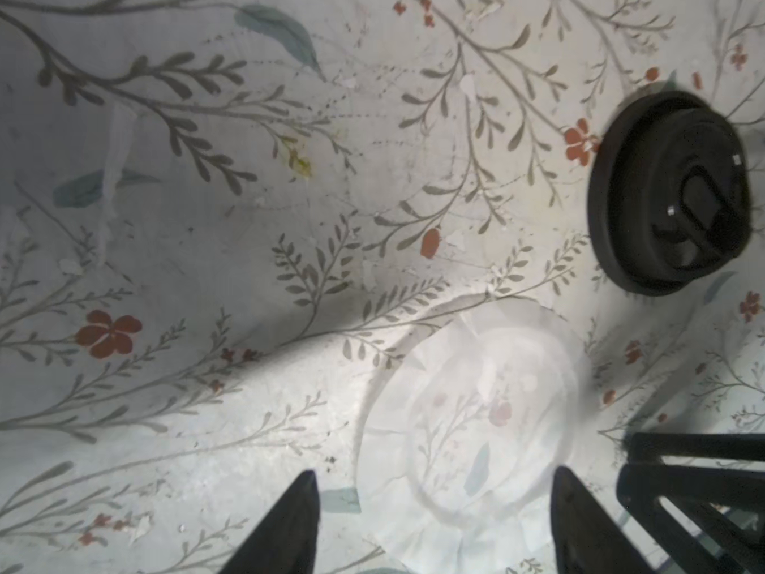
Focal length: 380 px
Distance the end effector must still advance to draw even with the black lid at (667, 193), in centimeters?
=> Around 9.5 centimeters
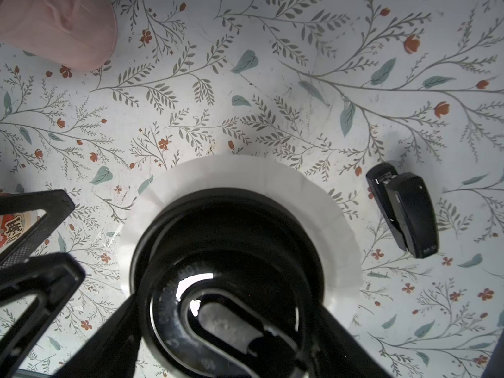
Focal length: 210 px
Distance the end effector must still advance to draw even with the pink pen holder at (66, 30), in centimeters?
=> Around 15.6 centimeters
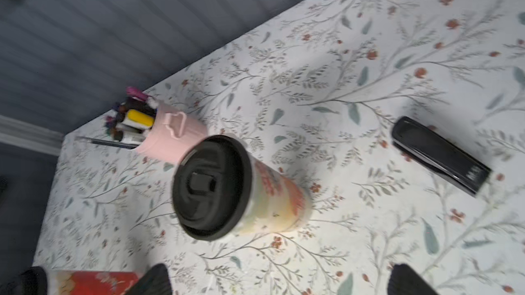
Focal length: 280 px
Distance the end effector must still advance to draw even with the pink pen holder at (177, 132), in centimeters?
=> Around 34.9 centimeters
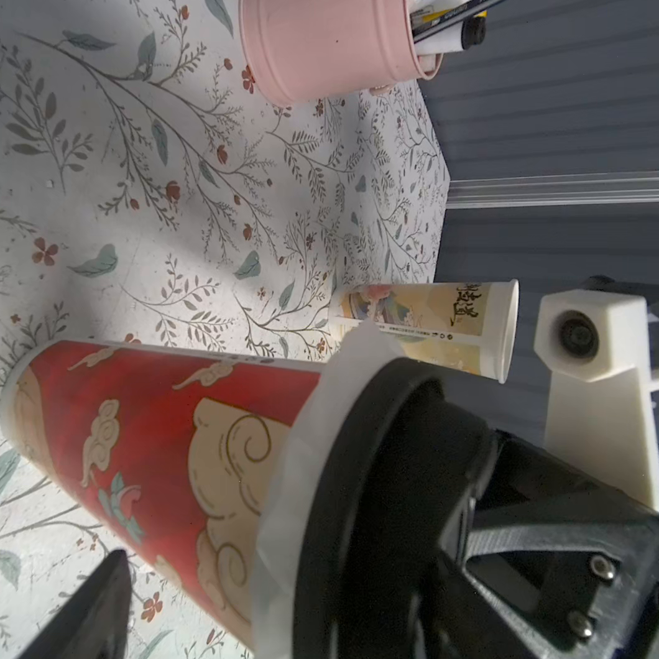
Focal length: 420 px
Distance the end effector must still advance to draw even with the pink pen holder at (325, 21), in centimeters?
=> Around 24.8 centimeters
